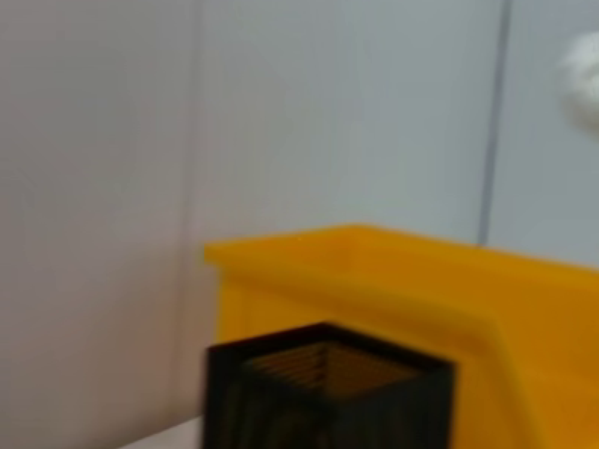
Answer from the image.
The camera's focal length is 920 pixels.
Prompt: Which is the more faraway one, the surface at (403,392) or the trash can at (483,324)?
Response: The trash can at (483,324)

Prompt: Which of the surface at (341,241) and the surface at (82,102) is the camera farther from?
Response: The surface at (341,241)

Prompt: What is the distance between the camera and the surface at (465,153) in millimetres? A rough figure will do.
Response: 830 mm

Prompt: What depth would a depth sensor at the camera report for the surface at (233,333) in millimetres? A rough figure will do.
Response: 508 mm

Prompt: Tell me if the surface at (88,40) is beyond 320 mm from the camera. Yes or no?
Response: Yes

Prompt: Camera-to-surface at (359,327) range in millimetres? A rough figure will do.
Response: 440 mm

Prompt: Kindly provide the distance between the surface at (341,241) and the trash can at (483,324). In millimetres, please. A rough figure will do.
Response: 205 mm

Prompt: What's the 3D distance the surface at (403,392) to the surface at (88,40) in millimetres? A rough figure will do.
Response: 262 mm

